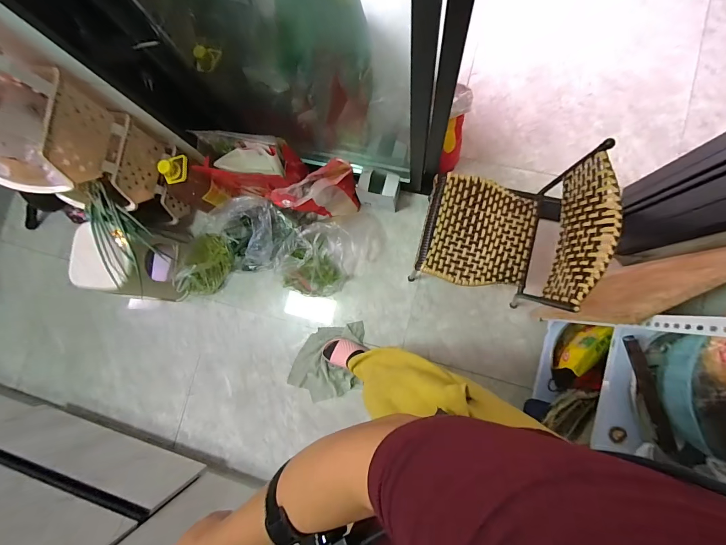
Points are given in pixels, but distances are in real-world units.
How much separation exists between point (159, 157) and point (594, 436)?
1.578 meters

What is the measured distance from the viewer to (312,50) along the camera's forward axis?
3.508ft

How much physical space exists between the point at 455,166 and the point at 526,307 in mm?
610

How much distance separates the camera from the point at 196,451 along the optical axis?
1.296 metres

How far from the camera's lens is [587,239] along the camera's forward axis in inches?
29.50

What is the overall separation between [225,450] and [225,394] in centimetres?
21.0

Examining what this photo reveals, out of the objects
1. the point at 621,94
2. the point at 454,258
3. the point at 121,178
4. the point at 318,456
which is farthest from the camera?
the point at 621,94

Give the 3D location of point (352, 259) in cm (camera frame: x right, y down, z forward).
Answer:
(-4.1, -5.1, 132.4)

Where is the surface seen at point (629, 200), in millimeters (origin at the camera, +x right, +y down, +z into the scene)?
(920, -248, 1162)

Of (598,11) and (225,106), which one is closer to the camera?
(225,106)

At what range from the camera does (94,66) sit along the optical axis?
0.837 meters

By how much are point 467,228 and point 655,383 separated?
55.0 centimetres

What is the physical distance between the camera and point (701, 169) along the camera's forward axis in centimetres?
91.7

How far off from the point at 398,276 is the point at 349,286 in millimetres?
199

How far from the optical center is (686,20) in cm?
126.4

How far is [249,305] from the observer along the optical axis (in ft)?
4.412

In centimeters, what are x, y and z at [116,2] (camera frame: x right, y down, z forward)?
(-57.3, -62.7, 78.3)

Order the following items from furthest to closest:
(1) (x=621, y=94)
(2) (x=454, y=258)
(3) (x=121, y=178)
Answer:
1. (1) (x=621, y=94)
2. (3) (x=121, y=178)
3. (2) (x=454, y=258)

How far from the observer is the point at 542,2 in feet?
4.578

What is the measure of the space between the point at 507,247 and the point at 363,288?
0.568 meters

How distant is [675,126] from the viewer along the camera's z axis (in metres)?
1.234

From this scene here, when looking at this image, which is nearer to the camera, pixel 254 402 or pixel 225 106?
pixel 225 106
